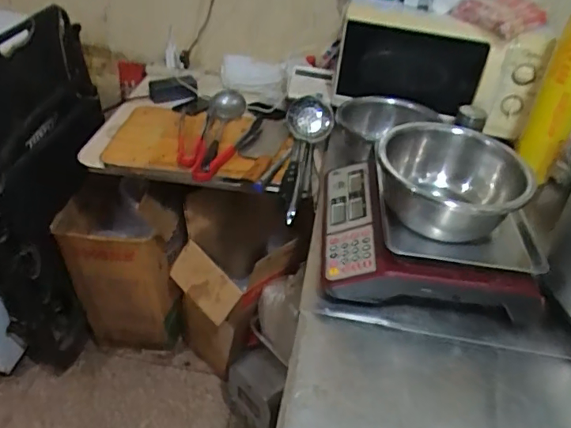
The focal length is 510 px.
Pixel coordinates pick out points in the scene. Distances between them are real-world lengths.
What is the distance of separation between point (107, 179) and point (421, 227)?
917 mm

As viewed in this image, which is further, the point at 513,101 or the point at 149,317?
the point at 149,317

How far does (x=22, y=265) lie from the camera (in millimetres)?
1216

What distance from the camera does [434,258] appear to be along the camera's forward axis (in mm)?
734

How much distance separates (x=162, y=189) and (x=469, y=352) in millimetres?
878

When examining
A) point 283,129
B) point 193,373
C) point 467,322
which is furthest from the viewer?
point 193,373

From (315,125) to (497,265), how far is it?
0.658 metres

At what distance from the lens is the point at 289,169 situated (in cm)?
112.9

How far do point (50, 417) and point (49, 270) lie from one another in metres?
0.468

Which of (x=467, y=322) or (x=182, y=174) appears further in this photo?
(x=182, y=174)

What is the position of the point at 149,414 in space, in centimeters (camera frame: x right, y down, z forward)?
(-40.2, 59.1, 149.9)

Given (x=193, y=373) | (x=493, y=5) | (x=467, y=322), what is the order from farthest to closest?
1. (x=193, y=373)
2. (x=493, y=5)
3. (x=467, y=322)

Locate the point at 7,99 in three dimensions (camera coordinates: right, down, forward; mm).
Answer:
(-701, -288, 1282)

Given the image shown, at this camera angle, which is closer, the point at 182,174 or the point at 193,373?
the point at 182,174

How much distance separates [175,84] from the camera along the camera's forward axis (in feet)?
5.082

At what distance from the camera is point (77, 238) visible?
1371 millimetres

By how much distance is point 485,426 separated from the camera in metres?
0.646

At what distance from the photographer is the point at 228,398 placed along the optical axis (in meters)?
1.542

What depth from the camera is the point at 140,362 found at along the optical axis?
5.394 ft

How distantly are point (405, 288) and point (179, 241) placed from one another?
785 millimetres

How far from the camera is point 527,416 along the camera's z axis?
2.202 ft

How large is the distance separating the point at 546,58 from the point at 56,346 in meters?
1.446

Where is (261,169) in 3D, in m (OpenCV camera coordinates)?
(-0.054, -0.101, 1.149)
